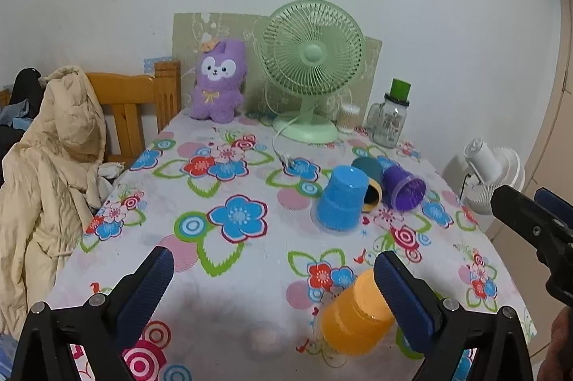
<question>In terms of width, is the blue cup at x=338, y=210 smaller than 7.8 cm?</question>
<answer>yes</answer>
<question>To end up at the plush toy, should the green fan be nudged left or right?</question>
<answer>left</answer>
<question>Judging by the image, which way, down or up, should the green fan go to reach the orange cup at x=358, y=318?</question>
<answer>down</answer>
